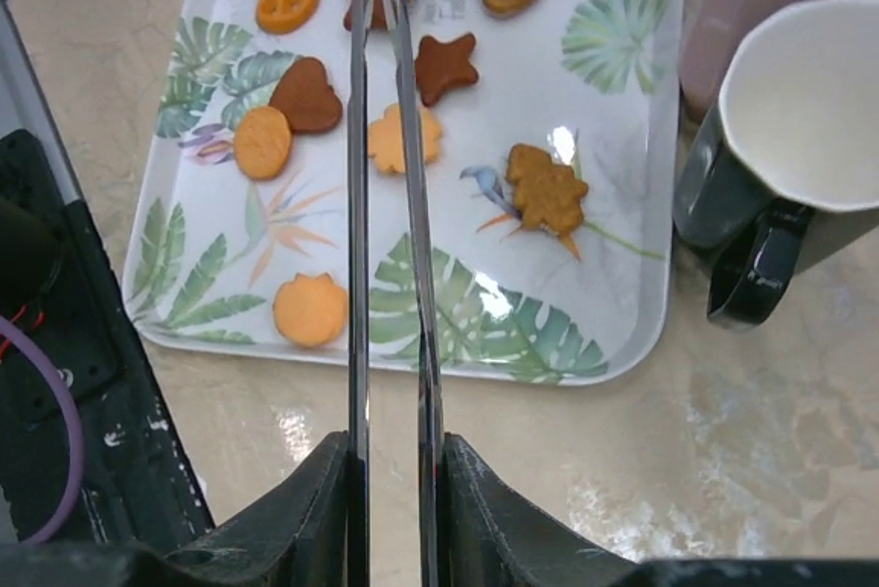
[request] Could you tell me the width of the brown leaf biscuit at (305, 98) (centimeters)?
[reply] 3.2 cm
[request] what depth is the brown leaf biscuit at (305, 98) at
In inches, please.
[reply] 14.1 in
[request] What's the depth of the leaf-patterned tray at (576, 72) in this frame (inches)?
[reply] 13.4 in
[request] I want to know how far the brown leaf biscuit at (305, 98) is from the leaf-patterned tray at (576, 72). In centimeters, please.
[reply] 15.9 cm
